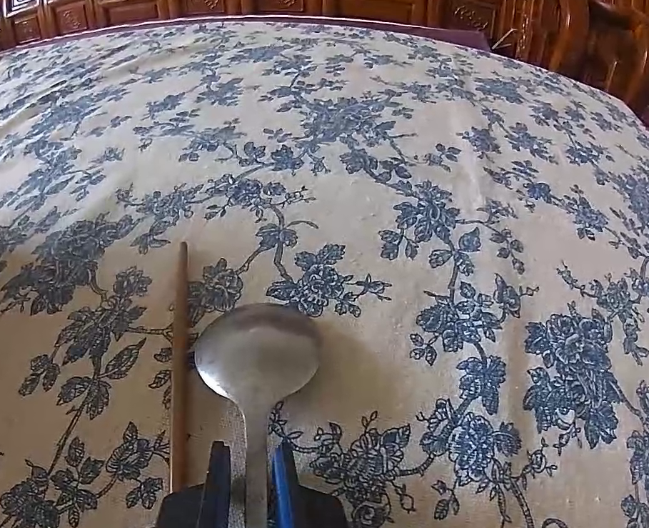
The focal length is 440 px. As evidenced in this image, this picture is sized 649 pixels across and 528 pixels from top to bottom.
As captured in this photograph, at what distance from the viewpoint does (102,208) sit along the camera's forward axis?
210mm

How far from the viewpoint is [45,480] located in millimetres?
109

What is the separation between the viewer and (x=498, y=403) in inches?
5.55

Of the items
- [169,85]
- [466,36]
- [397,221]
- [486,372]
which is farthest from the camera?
[466,36]

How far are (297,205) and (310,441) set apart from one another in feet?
0.395

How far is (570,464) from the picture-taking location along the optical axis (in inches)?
4.96

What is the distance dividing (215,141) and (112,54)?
0.320 metres

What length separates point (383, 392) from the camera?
0.143 meters

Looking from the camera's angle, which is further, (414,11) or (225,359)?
(414,11)

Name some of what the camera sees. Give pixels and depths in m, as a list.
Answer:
- metal spoon (257,354): 0.143 m
- brown chopstick (180,369): 0.143 m

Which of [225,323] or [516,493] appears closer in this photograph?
[516,493]

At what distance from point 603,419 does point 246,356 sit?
0.458 ft

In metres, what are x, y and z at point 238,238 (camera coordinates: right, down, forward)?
(-0.038, -0.012, 0.195)

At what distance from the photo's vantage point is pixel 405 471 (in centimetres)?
12.3

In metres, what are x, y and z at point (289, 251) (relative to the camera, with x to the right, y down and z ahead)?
(-0.015, -0.005, 0.190)

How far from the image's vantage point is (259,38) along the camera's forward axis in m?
0.441

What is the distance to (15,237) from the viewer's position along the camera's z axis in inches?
7.73

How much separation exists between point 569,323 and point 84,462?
0.199 m
